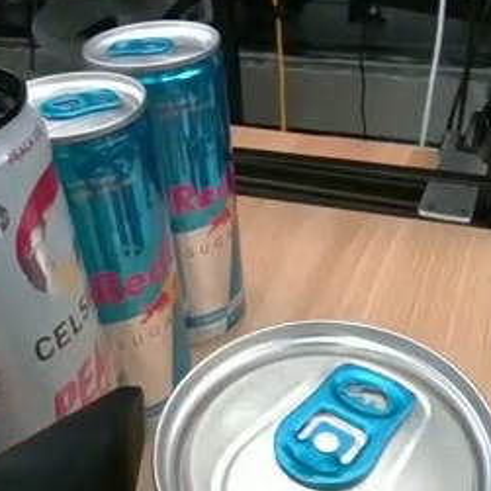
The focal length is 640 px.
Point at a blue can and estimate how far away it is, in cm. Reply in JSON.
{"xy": [163, 51], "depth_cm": 22.7}
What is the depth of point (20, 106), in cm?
13.9
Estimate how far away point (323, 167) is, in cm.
69.4
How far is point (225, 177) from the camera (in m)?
0.26
